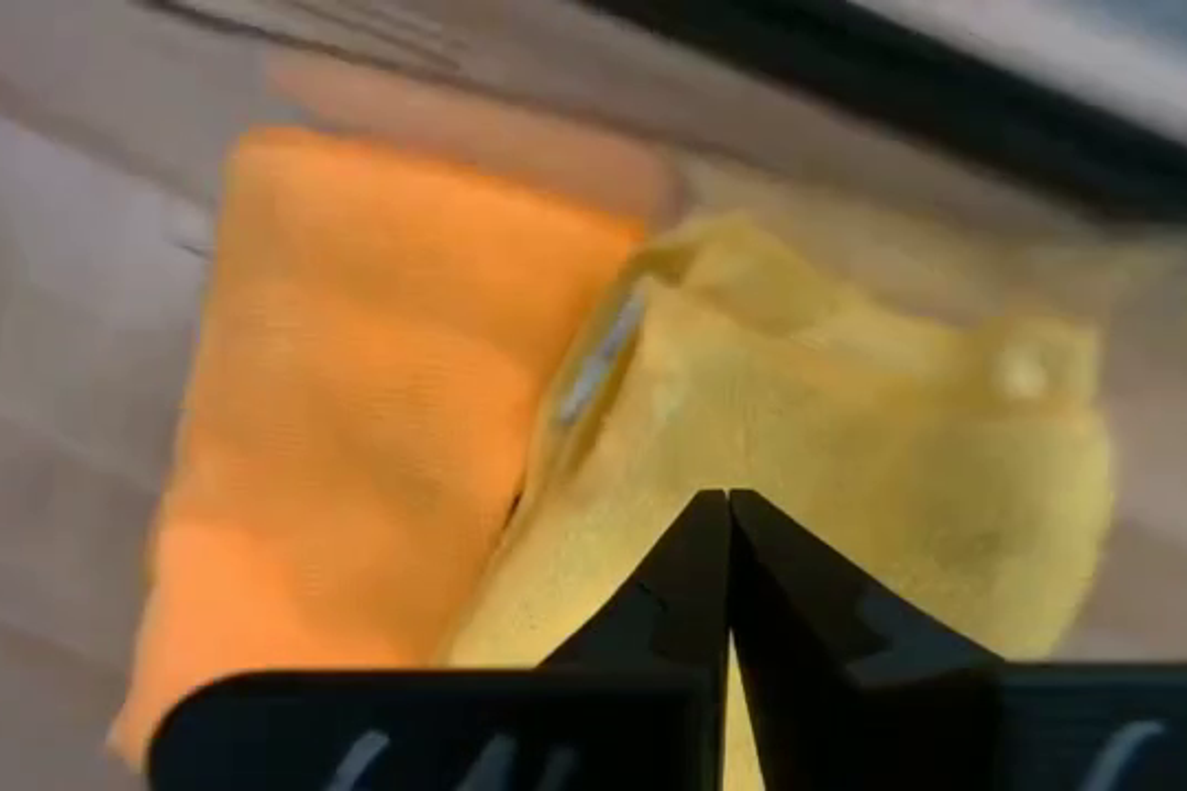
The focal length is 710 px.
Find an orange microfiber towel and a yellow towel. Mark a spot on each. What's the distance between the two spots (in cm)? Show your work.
Orange microfiber towel: pixel (412, 275), depth ≈ 17.4 cm
Yellow towel: pixel (904, 425), depth ≈ 15.7 cm
Offset in the image plane ≈ 12.0 cm
Depth offset = 17.4 − 15.7 = 1.7 cm
Straight-line distance = √(offset in the image plane² + depth offset²) = √(12.0² + 1.7²) = 12.1 cm
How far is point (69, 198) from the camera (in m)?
0.217
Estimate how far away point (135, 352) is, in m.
0.219
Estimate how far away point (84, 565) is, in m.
0.226
